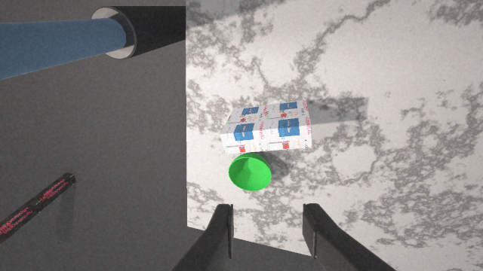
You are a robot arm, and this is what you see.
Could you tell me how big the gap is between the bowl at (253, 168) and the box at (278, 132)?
around 4.7 cm
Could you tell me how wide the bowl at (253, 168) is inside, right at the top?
around 8.9 cm
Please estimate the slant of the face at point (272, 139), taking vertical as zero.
around 90 deg
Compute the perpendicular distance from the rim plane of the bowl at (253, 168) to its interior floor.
around 4.2 cm
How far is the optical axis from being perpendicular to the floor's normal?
around 58 deg
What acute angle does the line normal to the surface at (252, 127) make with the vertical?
around 89 deg
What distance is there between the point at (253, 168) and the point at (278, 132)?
around 18.9 cm
